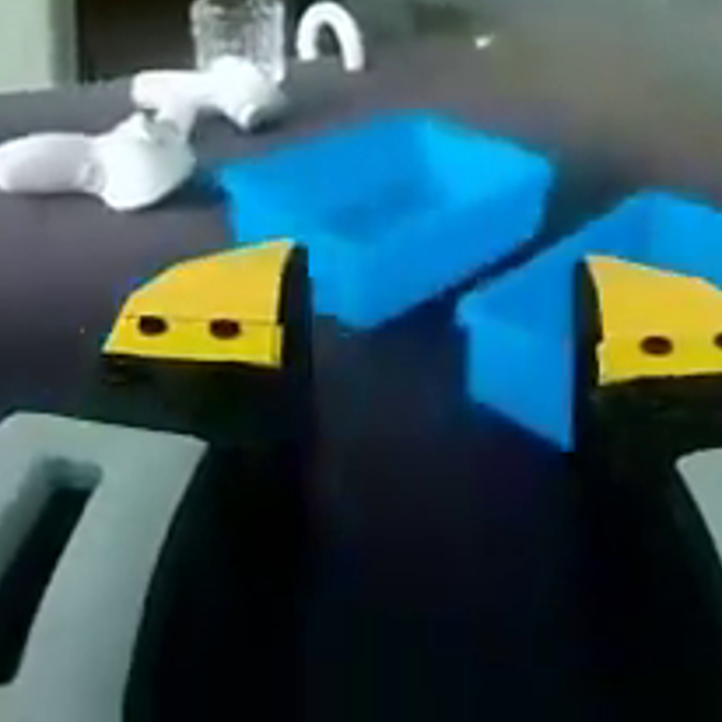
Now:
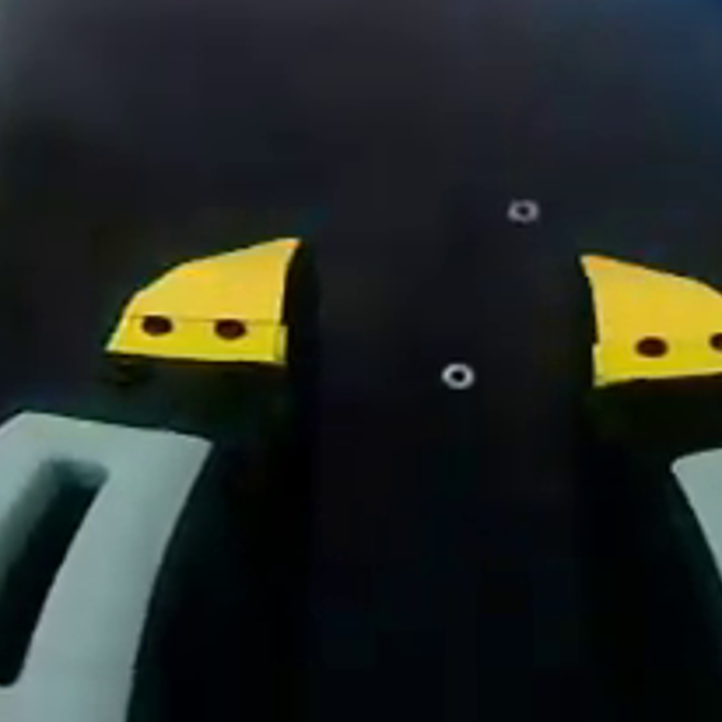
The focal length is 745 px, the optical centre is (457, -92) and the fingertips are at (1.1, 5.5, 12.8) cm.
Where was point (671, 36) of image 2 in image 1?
[380, 396]
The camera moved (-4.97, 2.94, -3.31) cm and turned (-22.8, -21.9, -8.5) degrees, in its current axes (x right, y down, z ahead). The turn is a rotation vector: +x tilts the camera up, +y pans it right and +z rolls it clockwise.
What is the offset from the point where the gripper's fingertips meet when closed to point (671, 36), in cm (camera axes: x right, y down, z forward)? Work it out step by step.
Same point in image 1: (380, 396)
Lens distortion: too large to triangulate
Depth by eye ~ 34.2 cm
Right of the camera ~ 10.2 cm
Down from the camera ~ 6.1 cm
From the fingertips = (right, down, depth) - fingertips = (10.2, 6.1, 34.2) - (1.1, 5.5, 12.8) = (9.1, 0.6, 21.4) cm
If I closed now, would that point be between the fingertips? no
